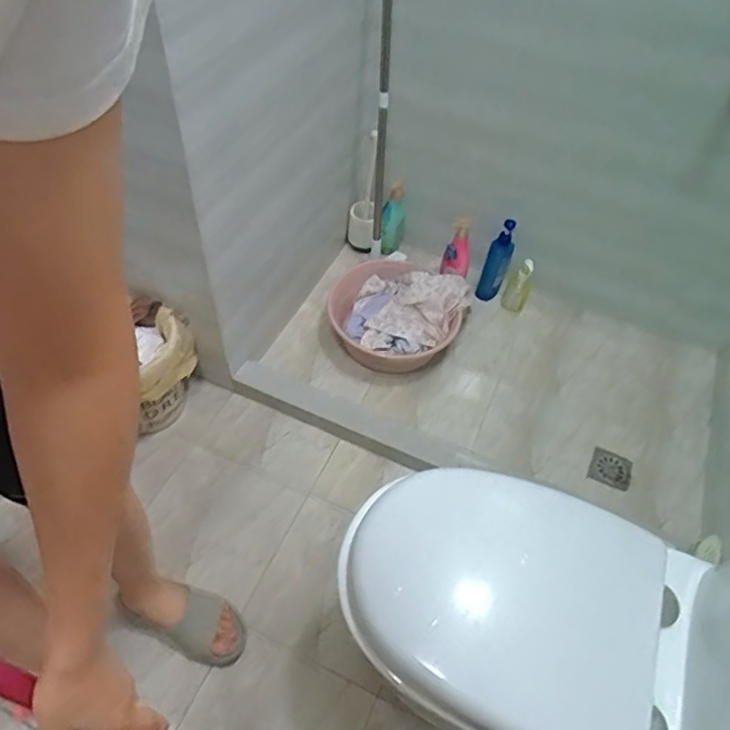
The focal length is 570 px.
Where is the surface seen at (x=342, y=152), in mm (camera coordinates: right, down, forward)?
(-60, -567, 1527)

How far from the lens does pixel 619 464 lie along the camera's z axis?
1.442 m

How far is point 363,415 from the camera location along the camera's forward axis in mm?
1435

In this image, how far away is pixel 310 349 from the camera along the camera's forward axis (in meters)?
1.619

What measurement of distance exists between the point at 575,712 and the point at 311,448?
0.815 meters

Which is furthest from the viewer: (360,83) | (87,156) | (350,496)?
(360,83)

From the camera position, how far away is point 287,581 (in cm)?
121.6

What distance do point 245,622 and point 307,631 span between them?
0.124m

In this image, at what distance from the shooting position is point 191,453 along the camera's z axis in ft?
4.384

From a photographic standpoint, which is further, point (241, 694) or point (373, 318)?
point (373, 318)

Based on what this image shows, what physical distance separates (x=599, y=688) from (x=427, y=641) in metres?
0.221

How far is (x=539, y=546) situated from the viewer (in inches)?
32.22

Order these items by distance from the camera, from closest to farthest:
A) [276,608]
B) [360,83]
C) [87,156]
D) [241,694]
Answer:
1. [87,156]
2. [241,694]
3. [276,608]
4. [360,83]

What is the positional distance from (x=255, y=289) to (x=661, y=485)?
124.5 centimetres

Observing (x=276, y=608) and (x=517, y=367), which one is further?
(x=517, y=367)

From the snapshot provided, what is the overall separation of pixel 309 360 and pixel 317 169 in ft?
1.664

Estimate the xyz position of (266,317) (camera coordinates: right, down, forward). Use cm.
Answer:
(-26.9, -13.1, 157.3)

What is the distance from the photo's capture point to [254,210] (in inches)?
55.10

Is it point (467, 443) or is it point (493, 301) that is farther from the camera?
point (493, 301)

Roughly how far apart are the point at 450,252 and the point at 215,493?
94.9cm

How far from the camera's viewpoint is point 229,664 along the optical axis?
1.083 meters

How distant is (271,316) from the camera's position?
1.600m

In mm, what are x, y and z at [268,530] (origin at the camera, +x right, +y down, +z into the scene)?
(-214, 368, 1275)
